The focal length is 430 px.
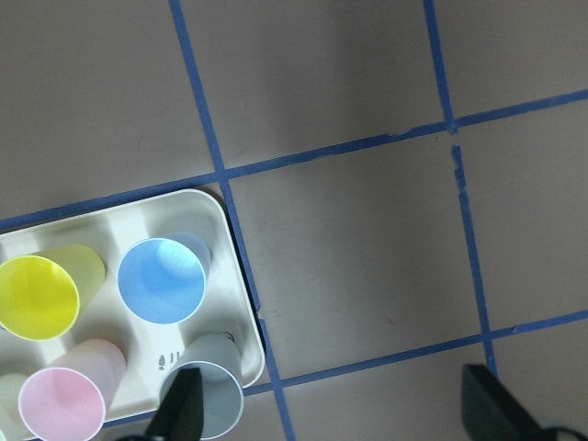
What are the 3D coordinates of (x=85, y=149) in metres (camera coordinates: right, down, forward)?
(-0.208, -0.072, 0.420)

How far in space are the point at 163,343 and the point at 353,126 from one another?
30.2 centimetres

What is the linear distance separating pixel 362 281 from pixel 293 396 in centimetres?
15.2

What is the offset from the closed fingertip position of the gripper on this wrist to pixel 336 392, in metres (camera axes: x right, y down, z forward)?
(0.033, 0.134, 0.317)

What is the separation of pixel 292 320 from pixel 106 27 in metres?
0.345

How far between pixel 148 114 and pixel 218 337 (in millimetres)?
237

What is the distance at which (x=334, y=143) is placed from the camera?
430mm

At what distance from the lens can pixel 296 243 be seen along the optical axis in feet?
1.464

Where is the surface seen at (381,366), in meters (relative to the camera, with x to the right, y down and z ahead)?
(0.095, 0.160, 0.474)

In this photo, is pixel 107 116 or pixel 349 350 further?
pixel 349 350

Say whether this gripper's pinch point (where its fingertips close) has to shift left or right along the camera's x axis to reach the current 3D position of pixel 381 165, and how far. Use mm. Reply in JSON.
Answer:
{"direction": "right", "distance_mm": 75}

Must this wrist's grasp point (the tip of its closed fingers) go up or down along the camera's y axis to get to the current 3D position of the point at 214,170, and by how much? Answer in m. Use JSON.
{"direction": "up", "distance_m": 0.110}

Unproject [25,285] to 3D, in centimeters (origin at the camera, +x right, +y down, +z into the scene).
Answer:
(-24.5, 5.7, 38.5)

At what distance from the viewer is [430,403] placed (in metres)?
0.485

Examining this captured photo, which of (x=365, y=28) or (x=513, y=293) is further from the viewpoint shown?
(x=513, y=293)

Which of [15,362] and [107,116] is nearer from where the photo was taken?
[107,116]

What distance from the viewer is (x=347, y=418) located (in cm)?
48.3

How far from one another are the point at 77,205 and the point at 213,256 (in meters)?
0.145

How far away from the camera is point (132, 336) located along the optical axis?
453 millimetres

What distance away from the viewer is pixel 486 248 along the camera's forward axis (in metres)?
0.457

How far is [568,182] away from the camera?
44.8 centimetres

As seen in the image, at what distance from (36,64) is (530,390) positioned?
2.054 ft

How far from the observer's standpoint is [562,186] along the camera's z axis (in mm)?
449

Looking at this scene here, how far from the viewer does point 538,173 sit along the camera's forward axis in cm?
44.5

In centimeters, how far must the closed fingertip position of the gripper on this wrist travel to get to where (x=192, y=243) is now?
25.5
